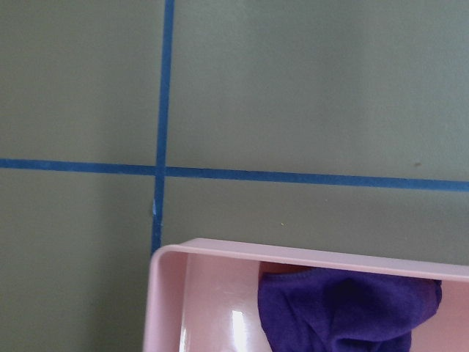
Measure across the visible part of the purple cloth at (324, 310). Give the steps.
Real span ≈ 16.0 cm
Edge pixels: (259, 310), (436, 310)
Span in pixels = 436 − 259 = 177 px
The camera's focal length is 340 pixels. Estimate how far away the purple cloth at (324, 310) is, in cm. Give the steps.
Distance = focal length × real span ÷ span in pixels = 340 × 16.0 ÷ 177 = 30.7 cm
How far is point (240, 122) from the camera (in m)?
0.347
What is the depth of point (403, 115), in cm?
34.2
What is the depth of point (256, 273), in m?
0.337
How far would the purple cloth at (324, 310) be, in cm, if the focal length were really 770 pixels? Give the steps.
Distance = focal length × real span ÷ span in pixels = 770 × 16.0 ÷ 177 = 69.6 cm
